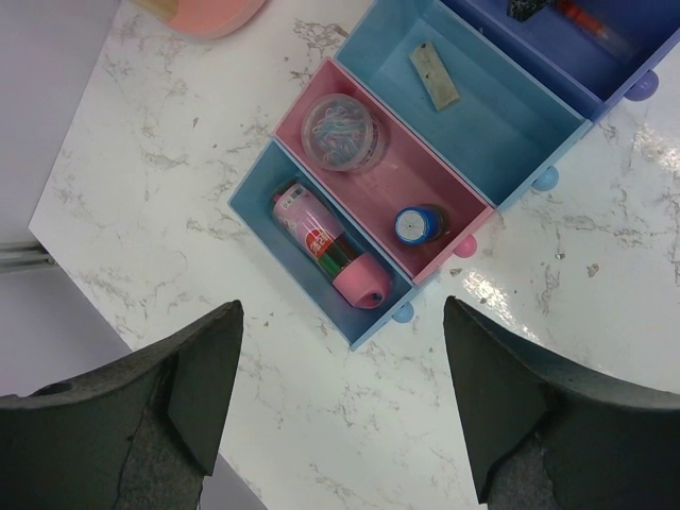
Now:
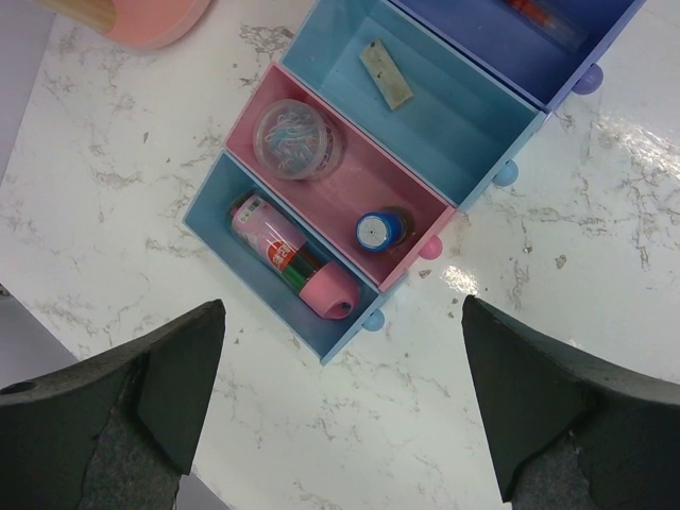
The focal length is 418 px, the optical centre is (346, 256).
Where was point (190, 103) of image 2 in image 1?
[241, 92]
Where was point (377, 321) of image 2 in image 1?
[407, 313]
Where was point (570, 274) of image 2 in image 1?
[601, 283]
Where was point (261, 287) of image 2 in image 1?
[298, 272]
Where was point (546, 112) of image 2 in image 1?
[593, 120]
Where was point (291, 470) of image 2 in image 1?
[309, 452]
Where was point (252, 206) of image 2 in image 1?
[294, 194]
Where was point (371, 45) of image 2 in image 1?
[422, 46]
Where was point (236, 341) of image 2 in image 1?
[265, 324]
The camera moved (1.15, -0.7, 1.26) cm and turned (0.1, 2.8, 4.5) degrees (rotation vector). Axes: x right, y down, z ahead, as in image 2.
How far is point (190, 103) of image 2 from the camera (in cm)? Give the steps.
Match in image 1: (241, 92)
Lens distortion: small
With the camera's turn undone = (241, 92) rotated by (-0.1, -2.8, -4.5) degrees = (206, 100)
Disparity in x = 206 − 190 = 16 px
Pixels from centre = 206 − 346 = -140 px
Depth = (focal length × move right − pixels from centre × move ahead) / disparity = (418 × 1.15 − (-140) × 1.26) / 16 = (480.7 − (-176.4)) / 16 = 657.1 / 16 = 41.1 cm
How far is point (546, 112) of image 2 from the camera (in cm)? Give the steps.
Match in image 1: (593, 120)
Lens distortion: small
With the camera's turn undone = (593, 120) rotated by (-0.1, -2.8, -4.5) degrees = (555, 107)
Disparity in x = 555 − 546 = 9 px, too small to triangulate
Estimated depth ≈ 23.9 cm
